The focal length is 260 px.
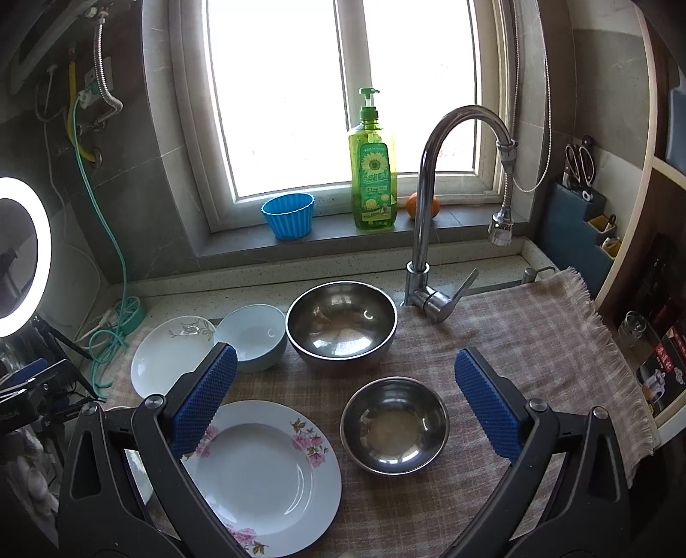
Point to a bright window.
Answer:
[343, 99]

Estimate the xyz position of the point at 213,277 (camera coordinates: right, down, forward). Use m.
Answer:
(-0.290, 0.011, 0.546)

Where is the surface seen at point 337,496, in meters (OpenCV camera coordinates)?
(-0.005, 0.220, 0.189)

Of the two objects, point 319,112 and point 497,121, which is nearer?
point 497,121

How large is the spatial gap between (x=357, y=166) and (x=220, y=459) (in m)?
0.496

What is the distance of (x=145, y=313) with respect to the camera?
508 millimetres

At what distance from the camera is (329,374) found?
311 millimetres

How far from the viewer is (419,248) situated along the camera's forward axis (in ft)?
1.169

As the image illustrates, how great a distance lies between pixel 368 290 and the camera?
37.2 centimetres

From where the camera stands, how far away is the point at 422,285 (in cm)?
40.3

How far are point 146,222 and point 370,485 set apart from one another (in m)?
0.625

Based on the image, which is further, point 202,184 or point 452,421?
point 202,184

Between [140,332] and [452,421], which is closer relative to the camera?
[452,421]

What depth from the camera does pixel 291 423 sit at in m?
0.258

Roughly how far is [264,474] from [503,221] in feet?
1.623

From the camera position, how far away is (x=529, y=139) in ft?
1.415

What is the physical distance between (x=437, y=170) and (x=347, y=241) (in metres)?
0.311

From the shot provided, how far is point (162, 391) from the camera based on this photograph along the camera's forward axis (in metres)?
0.287
